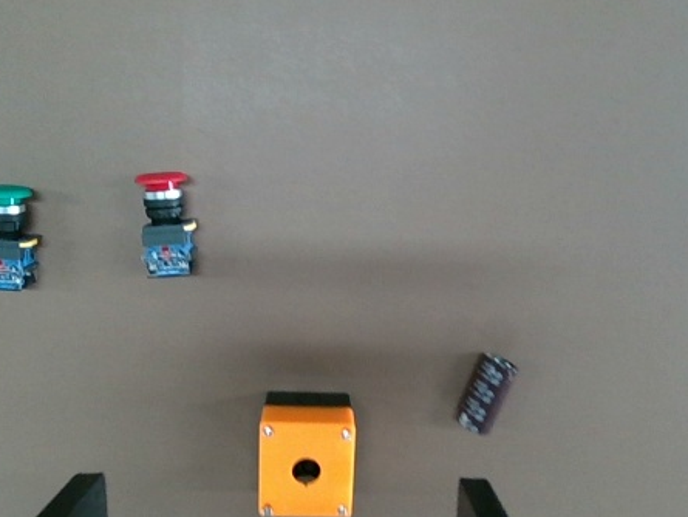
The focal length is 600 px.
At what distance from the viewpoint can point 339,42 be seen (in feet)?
1.50

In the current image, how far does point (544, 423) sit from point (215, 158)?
0.36 metres

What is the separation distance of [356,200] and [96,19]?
0.24 metres

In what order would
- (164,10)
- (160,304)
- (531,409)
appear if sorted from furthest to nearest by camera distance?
(531,409) → (160,304) → (164,10)

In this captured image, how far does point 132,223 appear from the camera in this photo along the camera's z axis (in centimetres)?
47.3

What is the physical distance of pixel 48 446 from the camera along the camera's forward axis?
1.647 ft

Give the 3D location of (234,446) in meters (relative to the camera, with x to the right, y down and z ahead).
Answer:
(-0.095, 0.163, 0.511)

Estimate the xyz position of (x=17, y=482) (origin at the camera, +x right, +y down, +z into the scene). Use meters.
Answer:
(-0.285, 0.196, 0.506)

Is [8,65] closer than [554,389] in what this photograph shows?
Yes

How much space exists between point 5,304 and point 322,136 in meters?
0.29

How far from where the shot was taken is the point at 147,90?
45.6 centimetres

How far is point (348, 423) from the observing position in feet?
1.48

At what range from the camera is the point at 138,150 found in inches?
18.25

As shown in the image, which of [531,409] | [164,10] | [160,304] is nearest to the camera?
[164,10]

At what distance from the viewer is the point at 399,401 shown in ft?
1.68

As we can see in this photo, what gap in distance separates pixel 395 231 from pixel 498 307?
109 millimetres

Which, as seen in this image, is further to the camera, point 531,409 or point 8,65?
point 531,409

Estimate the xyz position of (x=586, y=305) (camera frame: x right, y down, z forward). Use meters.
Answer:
(0.203, 0.040, 0.504)

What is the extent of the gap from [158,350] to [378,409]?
19.2 centimetres

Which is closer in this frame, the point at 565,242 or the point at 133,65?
the point at 133,65

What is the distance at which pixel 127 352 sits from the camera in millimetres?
491

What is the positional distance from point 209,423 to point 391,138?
0.925 feet

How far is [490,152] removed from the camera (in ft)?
1.57
